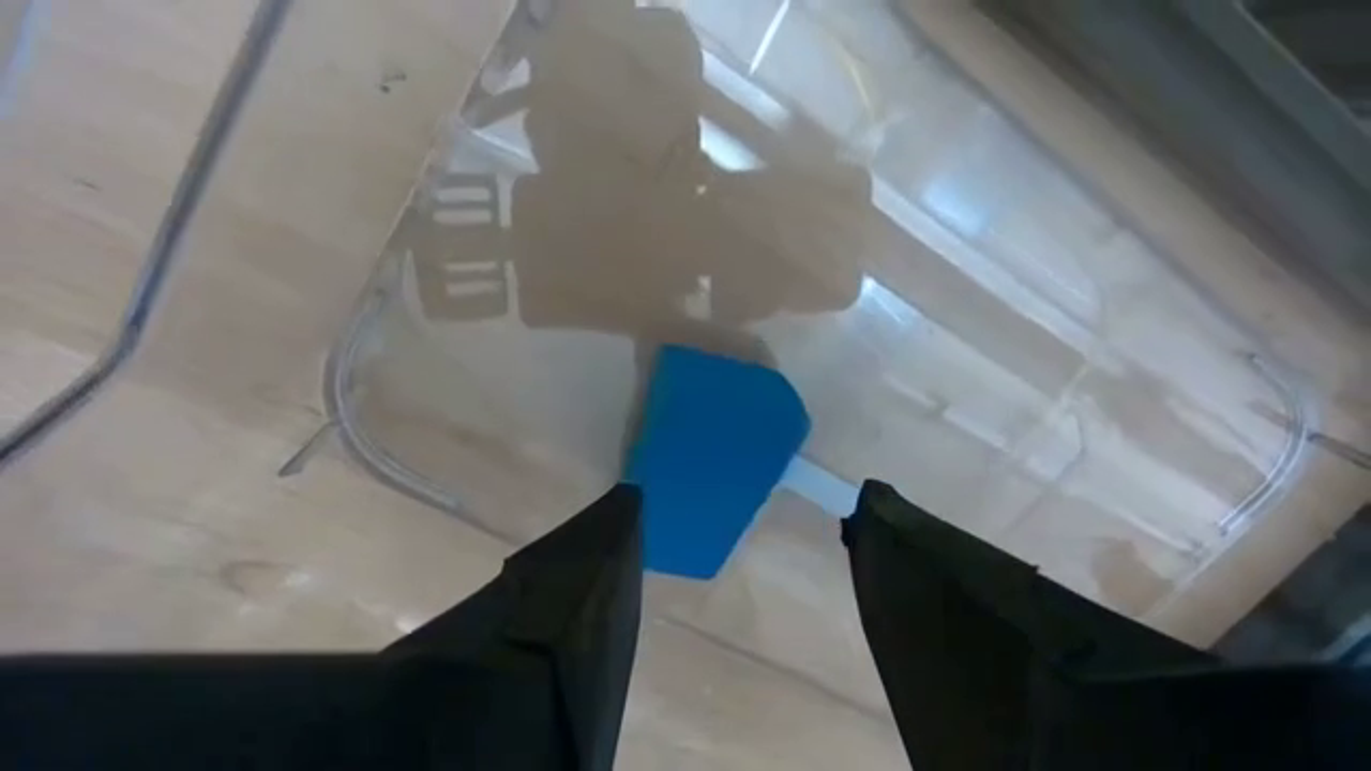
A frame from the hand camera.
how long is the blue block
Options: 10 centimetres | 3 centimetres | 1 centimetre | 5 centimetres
5 centimetres
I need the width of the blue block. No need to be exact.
3 centimetres
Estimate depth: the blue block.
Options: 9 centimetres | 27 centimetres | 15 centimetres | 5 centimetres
15 centimetres
